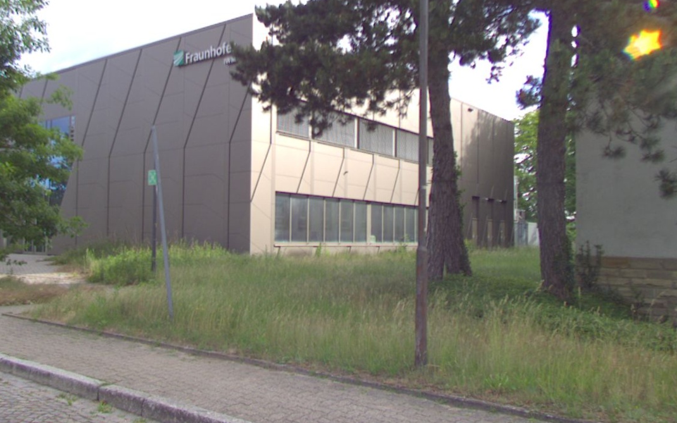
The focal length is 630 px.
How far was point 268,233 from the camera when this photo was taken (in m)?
25.4

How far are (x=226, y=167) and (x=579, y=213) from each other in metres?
13.3

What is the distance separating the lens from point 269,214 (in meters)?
25.4

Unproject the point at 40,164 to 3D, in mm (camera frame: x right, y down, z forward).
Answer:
(-6393, -985, 12832)

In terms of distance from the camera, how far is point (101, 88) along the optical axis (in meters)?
30.5

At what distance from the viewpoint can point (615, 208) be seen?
17594 mm

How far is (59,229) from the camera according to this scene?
14306mm

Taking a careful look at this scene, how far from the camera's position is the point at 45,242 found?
49.7 ft

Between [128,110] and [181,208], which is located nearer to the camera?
[181,208]

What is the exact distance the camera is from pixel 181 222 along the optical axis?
26.7 m

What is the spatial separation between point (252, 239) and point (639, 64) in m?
18.1

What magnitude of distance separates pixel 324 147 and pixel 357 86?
59.6ft

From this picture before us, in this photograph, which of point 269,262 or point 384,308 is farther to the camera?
point 269,262

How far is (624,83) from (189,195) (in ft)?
68.2

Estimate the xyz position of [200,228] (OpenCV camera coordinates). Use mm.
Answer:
(-5846, 692, 26236)

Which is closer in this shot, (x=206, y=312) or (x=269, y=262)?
(x=206, y=312)

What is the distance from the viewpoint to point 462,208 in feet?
56.1

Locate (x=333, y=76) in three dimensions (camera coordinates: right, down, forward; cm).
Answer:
(-12, -239, 1163)

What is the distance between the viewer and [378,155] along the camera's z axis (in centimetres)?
3301

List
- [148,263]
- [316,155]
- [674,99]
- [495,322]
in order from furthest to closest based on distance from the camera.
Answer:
[316,155]
[148,263]
[495,322]
[674,99]

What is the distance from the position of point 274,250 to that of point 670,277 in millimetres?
12181

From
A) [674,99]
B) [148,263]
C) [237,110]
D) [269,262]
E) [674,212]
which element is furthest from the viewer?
[237,110]

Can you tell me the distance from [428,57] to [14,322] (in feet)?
24.1
